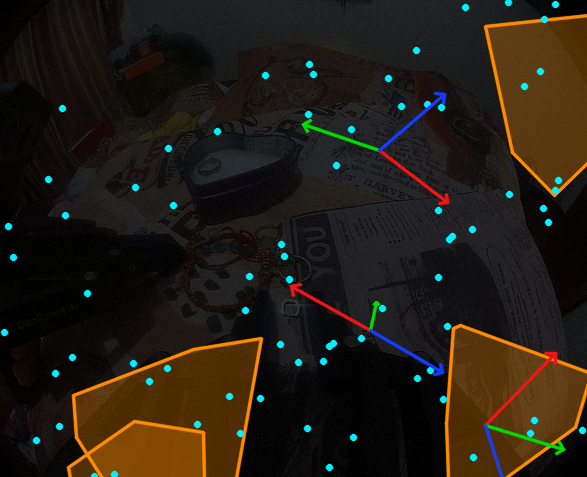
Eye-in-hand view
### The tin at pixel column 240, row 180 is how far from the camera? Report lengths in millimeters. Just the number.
150

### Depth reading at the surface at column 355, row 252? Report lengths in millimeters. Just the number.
143

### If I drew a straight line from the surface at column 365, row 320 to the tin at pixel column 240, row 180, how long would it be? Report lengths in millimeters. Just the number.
119

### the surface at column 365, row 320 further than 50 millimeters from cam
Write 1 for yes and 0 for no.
1

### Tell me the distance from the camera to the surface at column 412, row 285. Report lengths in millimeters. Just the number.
125

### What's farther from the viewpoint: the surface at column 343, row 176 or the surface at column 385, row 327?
surface at column 343, row 176

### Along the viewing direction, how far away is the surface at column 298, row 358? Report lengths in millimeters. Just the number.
103

